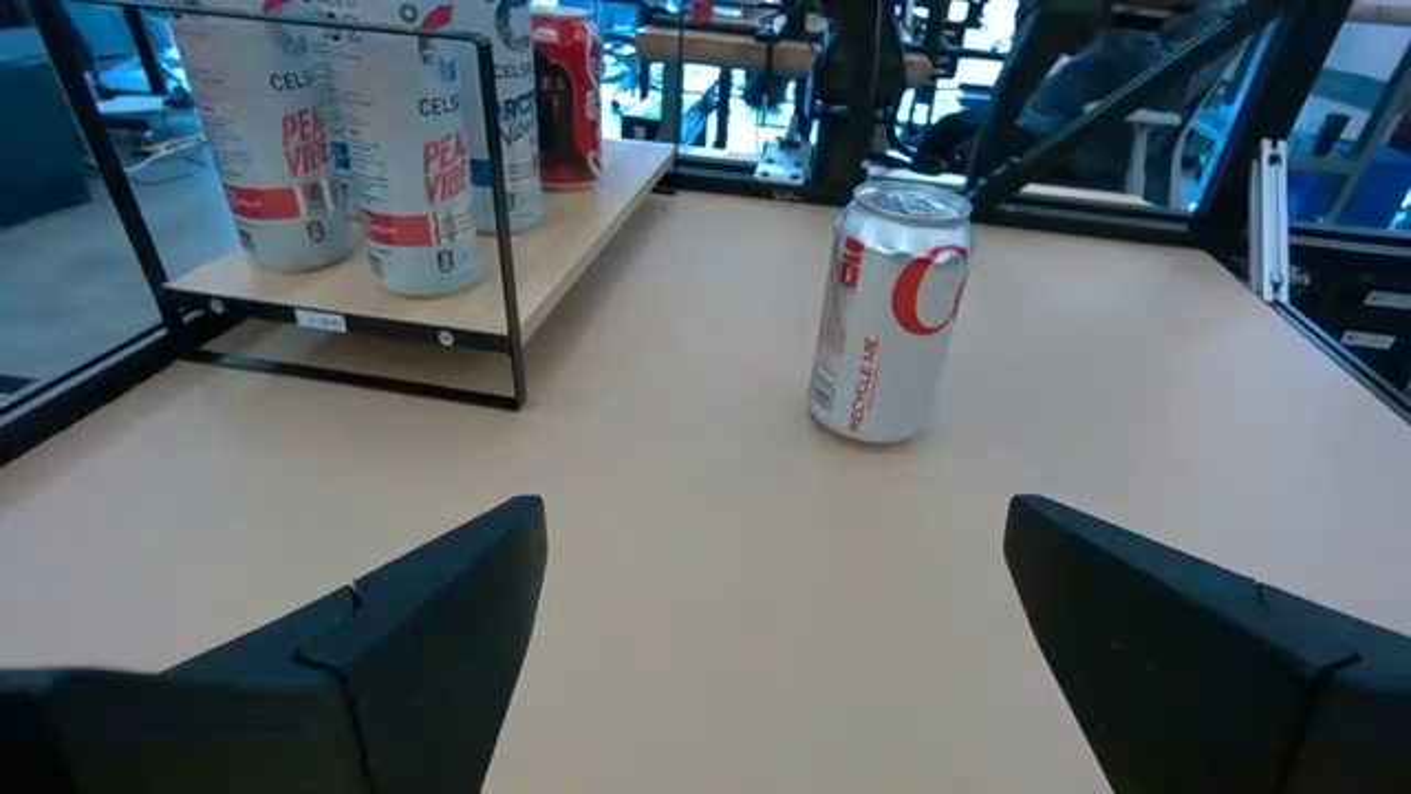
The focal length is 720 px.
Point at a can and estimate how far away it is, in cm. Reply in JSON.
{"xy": [887, 342], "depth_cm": 35.2}
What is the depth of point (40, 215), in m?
2.735
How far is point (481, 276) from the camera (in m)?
0.401
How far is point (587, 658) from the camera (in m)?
0.260
